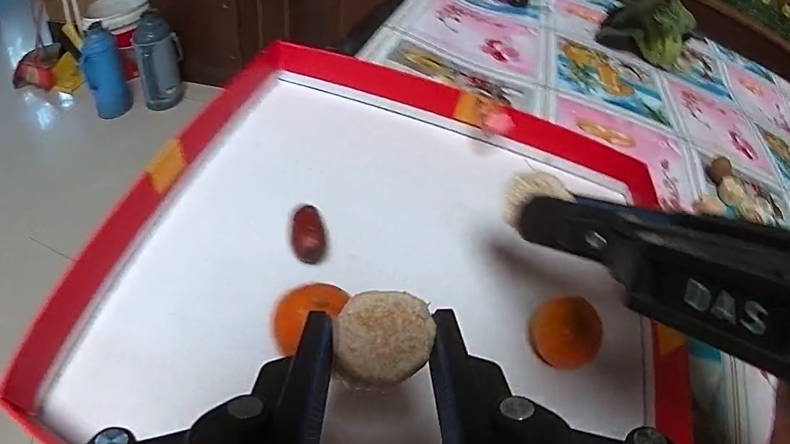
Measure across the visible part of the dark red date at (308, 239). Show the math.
Physical size ≈ 2.7 cm
Opposite edges: (308, 205), (308, 264)
Apparent size = 264 − 205 = 59 px
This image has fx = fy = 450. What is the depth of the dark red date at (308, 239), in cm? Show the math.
Distance from the camera = focal length × physical size / apparent size = 450 × 2.7 / 59 = 20.6 cm
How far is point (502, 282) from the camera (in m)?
0.206
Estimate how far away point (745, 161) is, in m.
0.335
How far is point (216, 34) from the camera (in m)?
1.423
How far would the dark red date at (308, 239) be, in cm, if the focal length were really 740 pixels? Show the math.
Distance from the camera = focal length × physical size / apparent size = 740 × 2.7 / 59 = 33.9 cm
